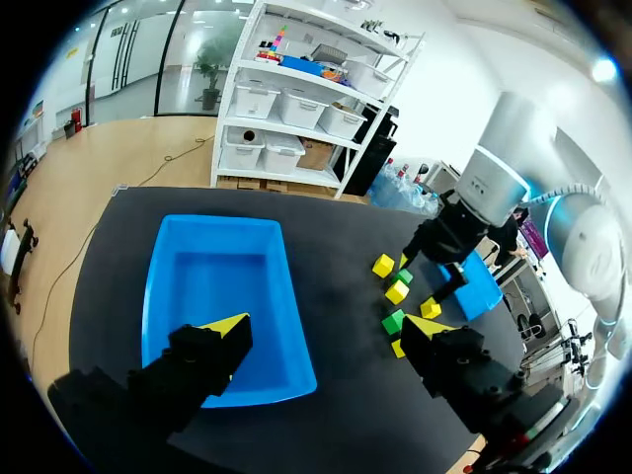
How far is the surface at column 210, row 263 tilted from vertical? 89 degrees.
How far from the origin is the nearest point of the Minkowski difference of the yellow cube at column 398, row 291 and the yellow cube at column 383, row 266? 29 mm.
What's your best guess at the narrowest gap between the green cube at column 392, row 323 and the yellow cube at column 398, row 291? 36 mm.
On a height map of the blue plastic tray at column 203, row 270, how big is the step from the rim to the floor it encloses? 64 mm.
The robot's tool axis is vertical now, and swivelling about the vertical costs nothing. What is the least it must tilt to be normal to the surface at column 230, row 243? 86 degrees.
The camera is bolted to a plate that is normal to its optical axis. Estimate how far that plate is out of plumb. 42 degrees.
